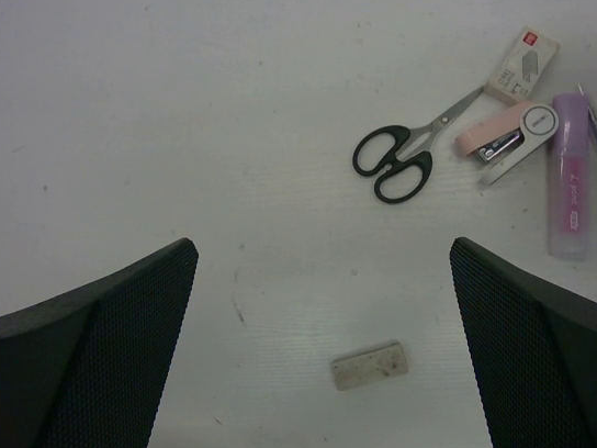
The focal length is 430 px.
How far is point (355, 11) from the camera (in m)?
0.351
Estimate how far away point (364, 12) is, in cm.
35.0
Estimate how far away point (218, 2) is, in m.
0.371
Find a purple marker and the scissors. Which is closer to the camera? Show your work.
Purple marker: at (570, 147), depth ~ 29.7 cm
Scissors: at (406, 136), depth ~ 32.7 cm
Depths: 29.7 < 32.7
Answer: purple marker
